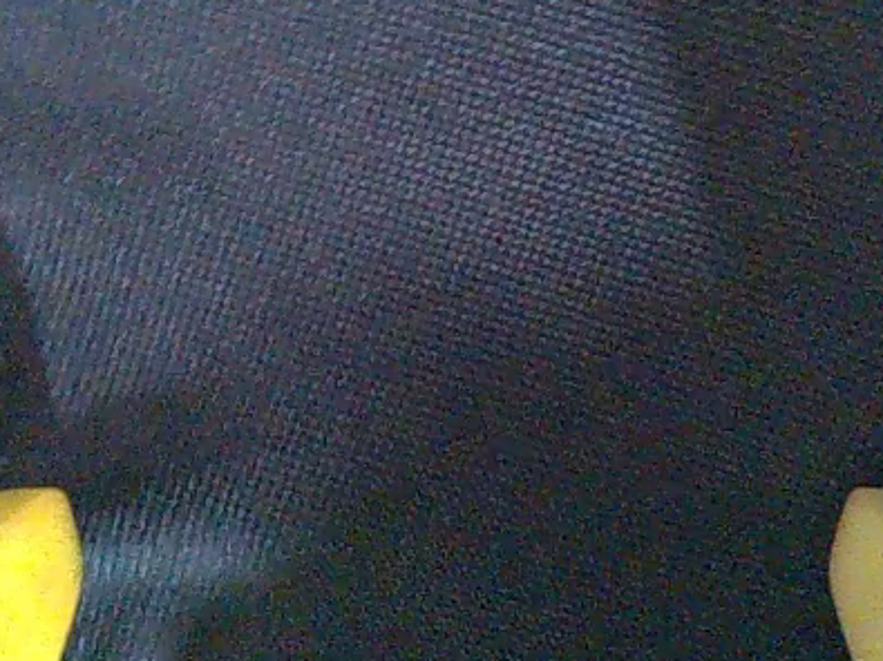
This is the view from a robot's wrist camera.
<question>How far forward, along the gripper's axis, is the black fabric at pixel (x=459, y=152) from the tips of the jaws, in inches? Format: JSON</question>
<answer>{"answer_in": 0.8}</answer>
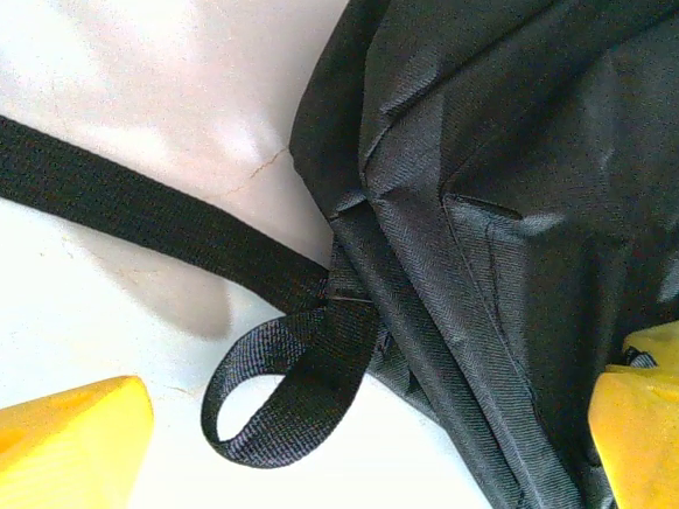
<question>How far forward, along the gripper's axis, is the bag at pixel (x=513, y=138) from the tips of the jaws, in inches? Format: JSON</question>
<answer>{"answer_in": 4.3}</answer>
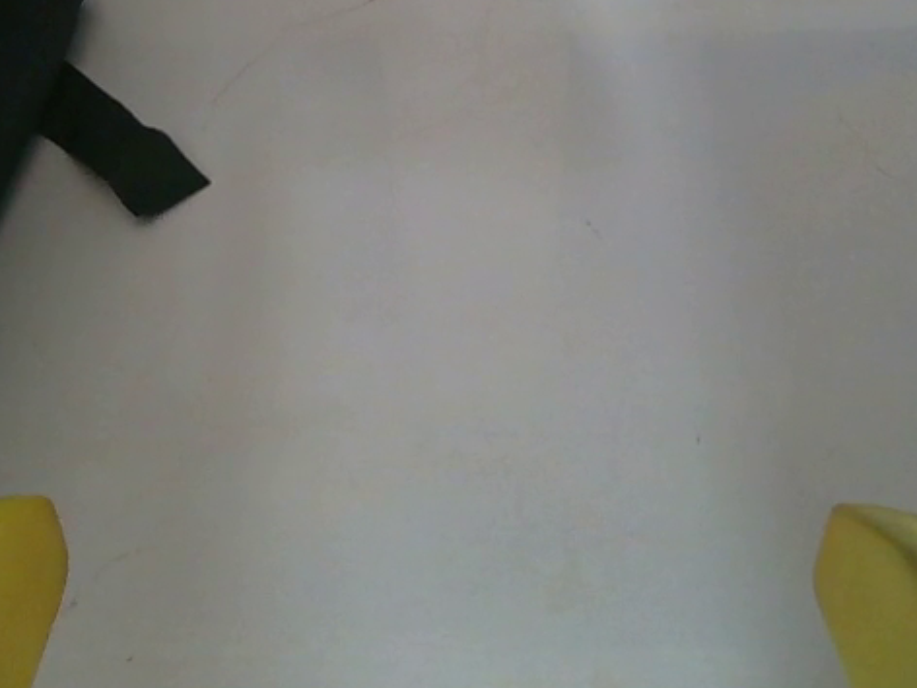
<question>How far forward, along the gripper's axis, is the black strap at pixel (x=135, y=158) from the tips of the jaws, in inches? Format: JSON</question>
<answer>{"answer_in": 6.5}</answer>
